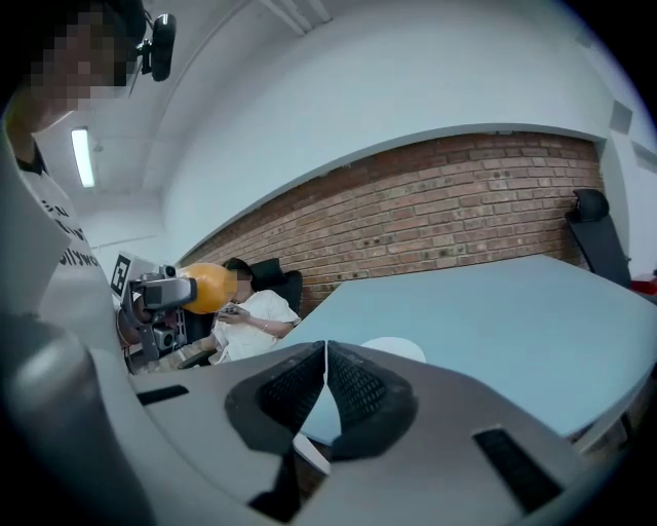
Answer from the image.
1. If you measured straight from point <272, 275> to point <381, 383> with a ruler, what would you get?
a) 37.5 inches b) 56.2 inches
a
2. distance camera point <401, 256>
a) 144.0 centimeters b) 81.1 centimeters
b
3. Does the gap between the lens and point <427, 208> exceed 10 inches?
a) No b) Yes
b
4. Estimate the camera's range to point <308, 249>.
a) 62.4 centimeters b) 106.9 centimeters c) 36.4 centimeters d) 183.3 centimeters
b
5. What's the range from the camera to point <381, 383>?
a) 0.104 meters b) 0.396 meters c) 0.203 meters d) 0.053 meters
d
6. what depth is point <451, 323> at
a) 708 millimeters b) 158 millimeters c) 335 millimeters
c
